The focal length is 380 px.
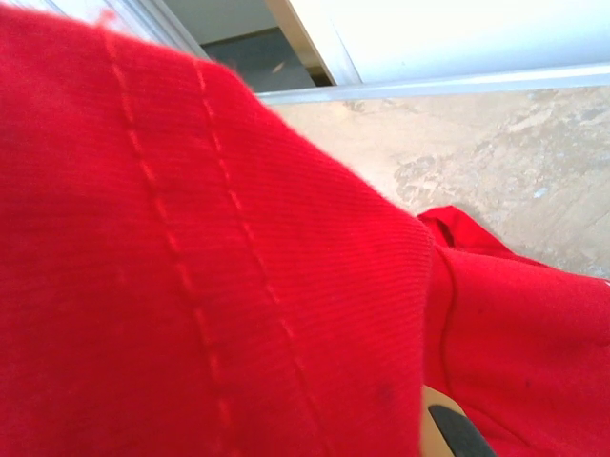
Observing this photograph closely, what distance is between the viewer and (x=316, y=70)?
784 mm

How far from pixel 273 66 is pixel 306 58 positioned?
206.0cm

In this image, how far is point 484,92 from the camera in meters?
0.514

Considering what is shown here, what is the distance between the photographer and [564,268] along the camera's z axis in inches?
13.97

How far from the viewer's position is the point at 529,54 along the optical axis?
0.544m

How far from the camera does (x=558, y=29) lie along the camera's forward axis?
0.497m

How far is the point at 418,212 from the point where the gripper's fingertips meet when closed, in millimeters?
405

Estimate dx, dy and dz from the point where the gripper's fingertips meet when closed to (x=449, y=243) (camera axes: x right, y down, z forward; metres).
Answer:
(0.161, -0.015, 0.318)

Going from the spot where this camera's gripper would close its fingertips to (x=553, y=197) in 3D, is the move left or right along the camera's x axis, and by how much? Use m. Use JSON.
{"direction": "right", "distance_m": 0.265}

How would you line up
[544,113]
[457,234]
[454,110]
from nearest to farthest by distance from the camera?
1. [457,234]
2. [544,113]
3. [454,110]

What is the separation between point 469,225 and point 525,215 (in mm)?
59

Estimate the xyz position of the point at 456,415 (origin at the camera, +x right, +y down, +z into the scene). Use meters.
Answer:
(0.025, 0.031, 0.061)

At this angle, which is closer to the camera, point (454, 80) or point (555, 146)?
point (555, 146)

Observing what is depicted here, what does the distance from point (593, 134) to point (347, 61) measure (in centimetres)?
45.7

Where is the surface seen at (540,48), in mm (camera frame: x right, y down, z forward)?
(338, -253, 528)

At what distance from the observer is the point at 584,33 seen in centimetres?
48.6

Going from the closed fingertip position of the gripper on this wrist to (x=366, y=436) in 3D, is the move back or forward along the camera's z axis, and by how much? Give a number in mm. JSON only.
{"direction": "back", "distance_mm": 34}

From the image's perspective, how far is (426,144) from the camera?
519mm

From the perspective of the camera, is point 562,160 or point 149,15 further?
point 149,15

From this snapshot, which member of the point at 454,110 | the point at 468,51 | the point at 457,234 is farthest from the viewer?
the point at 468,51

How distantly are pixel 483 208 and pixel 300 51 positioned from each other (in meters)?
0.510

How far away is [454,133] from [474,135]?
0.027 meters

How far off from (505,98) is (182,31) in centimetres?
61.9

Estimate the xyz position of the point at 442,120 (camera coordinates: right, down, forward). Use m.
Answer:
(0.197, -0.149, 0.527)

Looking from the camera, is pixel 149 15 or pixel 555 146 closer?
pixel 555 146

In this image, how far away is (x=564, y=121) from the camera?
1.418 ft

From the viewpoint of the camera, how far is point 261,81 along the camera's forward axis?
2613mm
